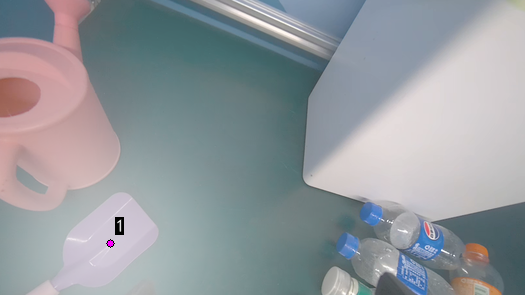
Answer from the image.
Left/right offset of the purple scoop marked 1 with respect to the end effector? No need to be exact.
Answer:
Left 16 cm.
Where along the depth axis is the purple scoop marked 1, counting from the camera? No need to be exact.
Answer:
~24 cm.
